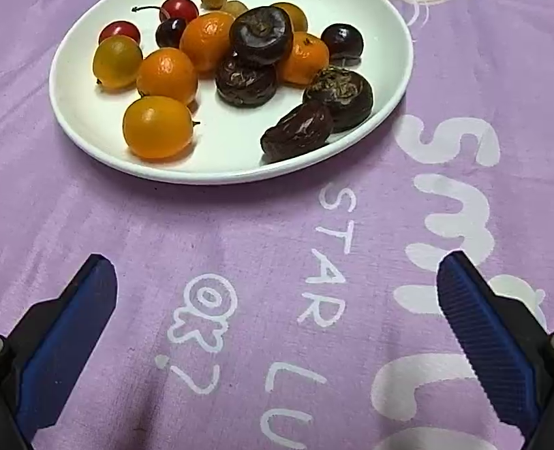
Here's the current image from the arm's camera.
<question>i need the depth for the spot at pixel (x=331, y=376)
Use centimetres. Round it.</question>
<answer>The camera is 18 cm from the spot at pixel (x=331, y=376).</answer>
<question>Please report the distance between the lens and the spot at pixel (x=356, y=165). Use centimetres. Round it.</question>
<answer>Its depth is about 24 cm.</answer>
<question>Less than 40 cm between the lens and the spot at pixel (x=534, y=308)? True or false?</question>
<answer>true</answer>
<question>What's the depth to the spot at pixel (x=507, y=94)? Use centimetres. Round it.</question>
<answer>The depth is 27 cm.</answer>
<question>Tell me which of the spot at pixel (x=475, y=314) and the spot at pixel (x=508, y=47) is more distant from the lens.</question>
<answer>The spot at pixel (x=508, y=47) is the farther one.</answer>
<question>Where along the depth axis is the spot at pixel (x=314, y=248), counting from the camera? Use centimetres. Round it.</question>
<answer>Depth: 22 cm.</answer>
